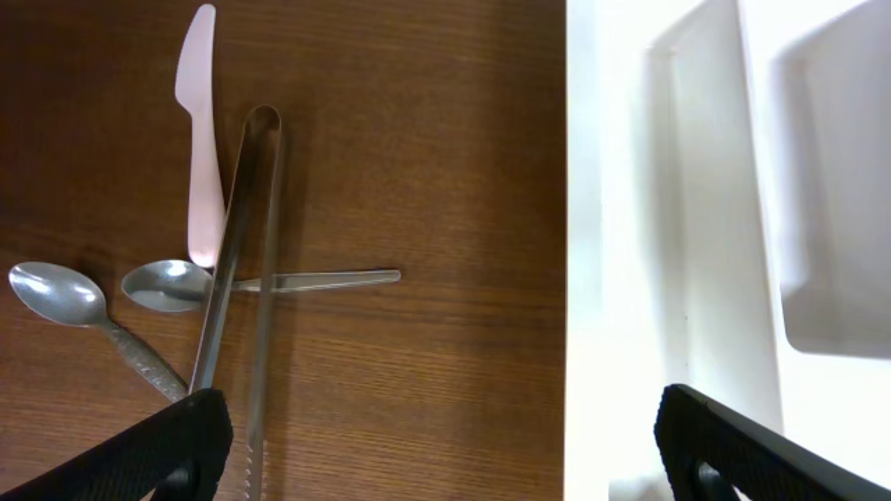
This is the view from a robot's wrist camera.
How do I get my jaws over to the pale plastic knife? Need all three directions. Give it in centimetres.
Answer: left by 15.6 cm, then up by 5.9 cm, then forward by 23.4 cm
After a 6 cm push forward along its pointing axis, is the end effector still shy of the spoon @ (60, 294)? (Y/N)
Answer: Y
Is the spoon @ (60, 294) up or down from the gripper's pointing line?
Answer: down
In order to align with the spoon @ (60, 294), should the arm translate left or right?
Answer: left
